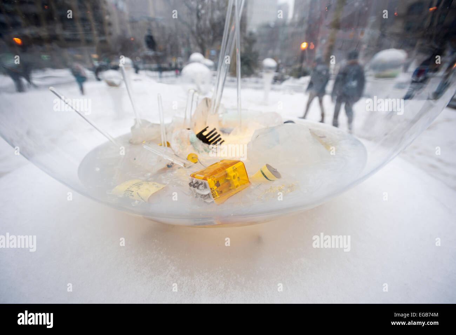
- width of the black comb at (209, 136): 52 mm
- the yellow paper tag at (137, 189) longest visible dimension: 124 mm
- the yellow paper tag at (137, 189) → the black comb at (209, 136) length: 311 mm
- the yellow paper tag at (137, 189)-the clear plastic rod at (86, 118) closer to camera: The yellow paper tag
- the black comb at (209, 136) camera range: 842 mm
